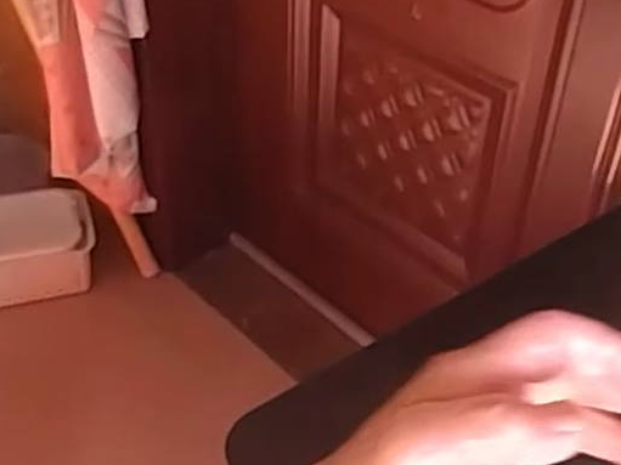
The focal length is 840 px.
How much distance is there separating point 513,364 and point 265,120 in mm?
1401

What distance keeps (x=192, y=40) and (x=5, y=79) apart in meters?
0.670

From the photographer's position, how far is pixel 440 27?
1.134 meters

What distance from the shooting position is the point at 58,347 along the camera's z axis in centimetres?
162.8

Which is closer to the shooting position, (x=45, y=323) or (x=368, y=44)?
(x=368, y=44)

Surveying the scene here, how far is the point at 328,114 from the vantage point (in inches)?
56.42

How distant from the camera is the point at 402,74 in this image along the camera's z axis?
1232 millimetres

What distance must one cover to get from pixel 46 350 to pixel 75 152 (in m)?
0.414

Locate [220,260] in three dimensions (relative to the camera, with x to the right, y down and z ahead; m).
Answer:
(-0.189, 0.059, 1.797)

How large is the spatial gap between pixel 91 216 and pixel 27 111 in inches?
24.25

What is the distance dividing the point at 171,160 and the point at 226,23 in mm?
320

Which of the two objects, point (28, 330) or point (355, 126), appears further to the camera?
point (28, 330)

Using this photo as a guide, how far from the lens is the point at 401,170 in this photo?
4.348 feet

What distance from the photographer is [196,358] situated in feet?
5.237

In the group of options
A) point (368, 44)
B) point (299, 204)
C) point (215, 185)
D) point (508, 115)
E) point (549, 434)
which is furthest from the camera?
point (215, 185)

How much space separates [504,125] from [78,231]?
0.873 meters

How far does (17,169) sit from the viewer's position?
1.888 metres

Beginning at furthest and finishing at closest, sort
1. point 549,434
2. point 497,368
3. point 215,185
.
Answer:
point 215,185 → point 497,368 → point 549,434

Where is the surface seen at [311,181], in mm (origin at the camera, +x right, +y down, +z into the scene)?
(3, -95, 1560)

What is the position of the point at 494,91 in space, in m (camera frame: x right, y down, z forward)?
(0.247, -0.190, 1.109)

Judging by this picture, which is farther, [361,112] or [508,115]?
[361,112]

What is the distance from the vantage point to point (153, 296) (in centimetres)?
163.8

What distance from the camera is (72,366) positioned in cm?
162.5
